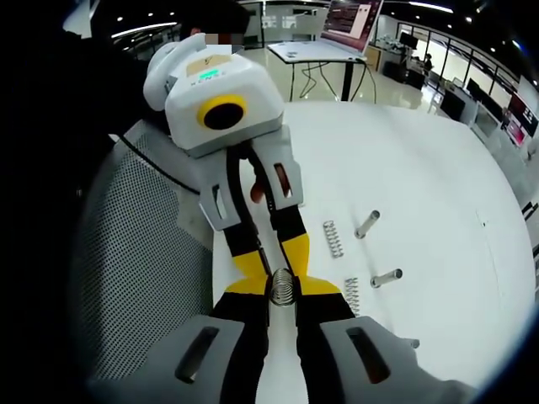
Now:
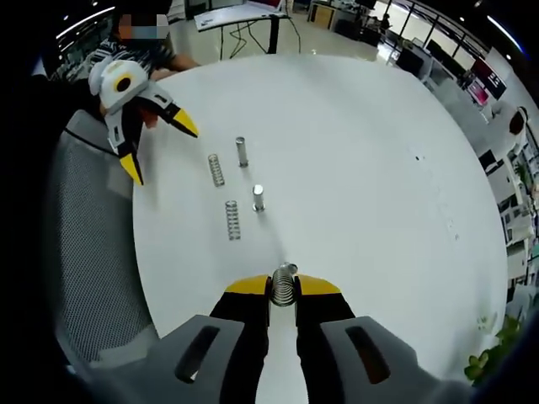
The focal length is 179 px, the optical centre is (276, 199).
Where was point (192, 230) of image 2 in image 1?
hidden
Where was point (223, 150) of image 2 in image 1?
[328, 210]
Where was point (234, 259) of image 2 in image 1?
hidden
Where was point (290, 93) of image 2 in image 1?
[378, 150]
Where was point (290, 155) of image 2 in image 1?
[392, 222]
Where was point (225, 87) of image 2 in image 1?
[313, 133]
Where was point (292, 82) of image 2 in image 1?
[377, 137]
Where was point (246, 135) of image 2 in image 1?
[349, 195]
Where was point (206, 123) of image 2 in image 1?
[303, 173]
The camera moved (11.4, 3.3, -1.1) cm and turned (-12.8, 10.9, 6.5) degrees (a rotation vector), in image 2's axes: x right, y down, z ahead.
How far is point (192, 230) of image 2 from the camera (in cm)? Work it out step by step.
Match in image 1: hidden, so can't triangulate
Depth ~ 22.6 cm
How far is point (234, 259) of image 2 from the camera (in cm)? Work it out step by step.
Match in image 1: hidden, so can't triangulate
Depth ~ 21.5 cm
